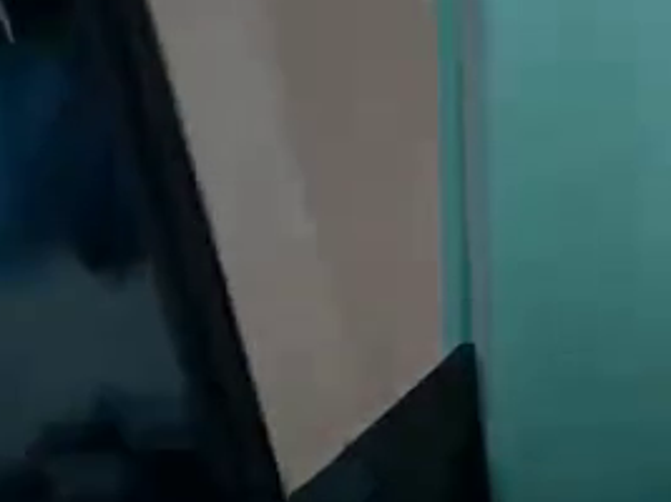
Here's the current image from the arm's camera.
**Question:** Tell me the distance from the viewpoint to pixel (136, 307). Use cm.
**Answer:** The estimated depth of pixel (136, 307) from the camera is 26.2 centimetres.

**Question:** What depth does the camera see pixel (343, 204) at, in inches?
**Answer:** Pixel (343, 204) lies at roughly 9.0 inches from the camera.

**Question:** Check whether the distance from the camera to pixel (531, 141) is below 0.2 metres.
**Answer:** yes

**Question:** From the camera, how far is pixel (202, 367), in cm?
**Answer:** The depth of pixel (202, 367) is 26.1 centimetres.

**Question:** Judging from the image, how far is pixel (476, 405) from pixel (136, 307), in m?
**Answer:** The distance from pixel (476, 405) to pixel (136, 307) is 0.194 metres.

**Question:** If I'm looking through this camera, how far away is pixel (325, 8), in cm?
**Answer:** From the viewpoint of this photo, pixel (325, 8) is 21.5 centimetres away.

